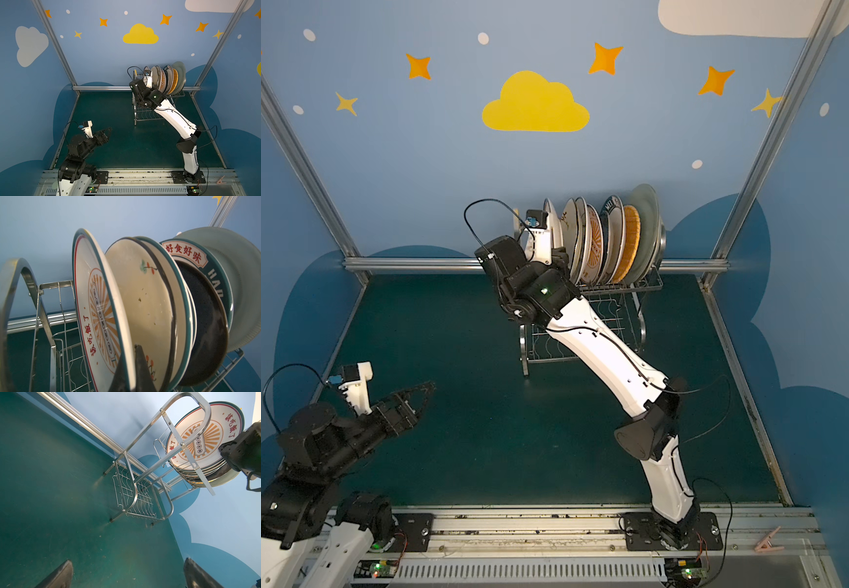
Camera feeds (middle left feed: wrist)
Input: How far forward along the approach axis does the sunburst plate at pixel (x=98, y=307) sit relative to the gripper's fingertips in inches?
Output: 2.9 inches.
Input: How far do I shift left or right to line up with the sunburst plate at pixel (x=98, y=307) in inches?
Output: Left by 1.6 inches.
